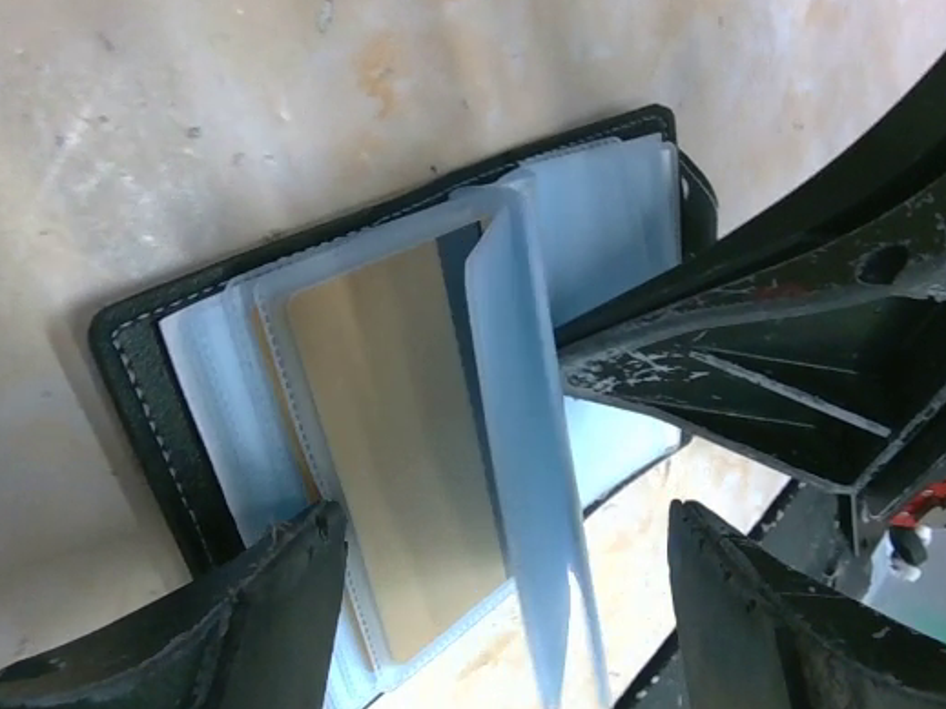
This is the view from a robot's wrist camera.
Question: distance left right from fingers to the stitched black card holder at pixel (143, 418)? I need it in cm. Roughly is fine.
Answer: 6 cm to the left.

